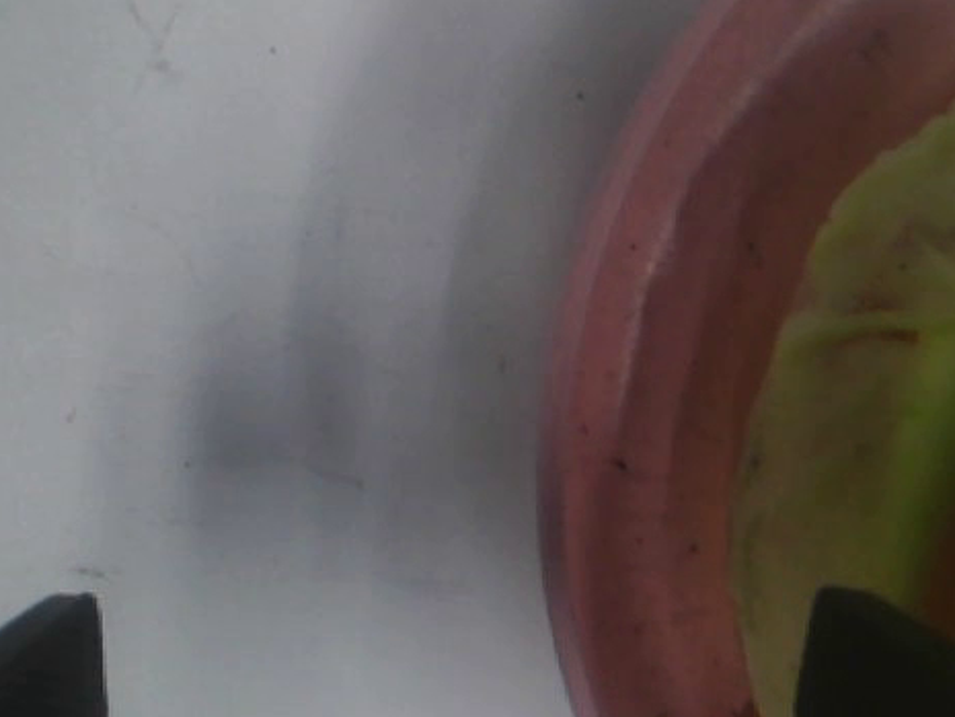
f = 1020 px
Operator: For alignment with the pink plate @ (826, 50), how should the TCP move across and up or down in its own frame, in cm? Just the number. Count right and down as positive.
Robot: 5.8, -6.6
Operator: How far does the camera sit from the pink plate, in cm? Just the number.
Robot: 15.8
